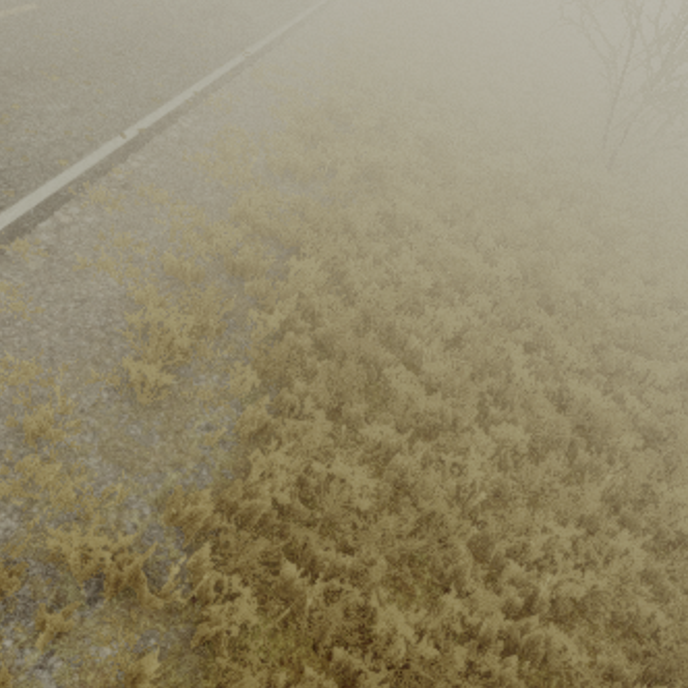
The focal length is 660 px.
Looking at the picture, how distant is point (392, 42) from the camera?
21.3 m

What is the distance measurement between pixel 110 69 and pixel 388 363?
8.19 metres

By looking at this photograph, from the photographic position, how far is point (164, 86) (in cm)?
1277

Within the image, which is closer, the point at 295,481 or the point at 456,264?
the point at 295,481

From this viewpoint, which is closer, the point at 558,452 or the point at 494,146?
the point at 558,452

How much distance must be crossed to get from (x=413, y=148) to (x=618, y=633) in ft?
33.0

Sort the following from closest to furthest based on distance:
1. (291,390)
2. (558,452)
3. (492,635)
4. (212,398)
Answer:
(492,635), (212,398), (291,390), (558,452)

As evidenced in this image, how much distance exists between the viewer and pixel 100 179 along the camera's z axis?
32.1 feet

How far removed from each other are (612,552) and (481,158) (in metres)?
10.9

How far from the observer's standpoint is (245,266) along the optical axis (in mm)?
8911

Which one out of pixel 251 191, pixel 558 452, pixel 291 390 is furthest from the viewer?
pixel 251 191

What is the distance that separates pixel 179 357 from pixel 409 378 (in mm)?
2758

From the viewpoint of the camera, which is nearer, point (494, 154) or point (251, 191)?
point (251, 191)

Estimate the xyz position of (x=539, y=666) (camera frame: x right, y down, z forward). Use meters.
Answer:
(1.81, 2.91, 6.08)

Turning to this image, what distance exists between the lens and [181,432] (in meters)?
6.75

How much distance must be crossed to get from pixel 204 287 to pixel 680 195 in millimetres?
15672

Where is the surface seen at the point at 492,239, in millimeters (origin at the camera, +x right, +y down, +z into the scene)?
(2782, -1966, 11975)

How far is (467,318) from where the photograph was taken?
33.8ft

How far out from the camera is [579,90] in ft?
82.8

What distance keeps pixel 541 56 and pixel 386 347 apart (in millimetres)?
24513

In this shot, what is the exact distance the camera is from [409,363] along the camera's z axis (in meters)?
8.98

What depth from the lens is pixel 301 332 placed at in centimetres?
851
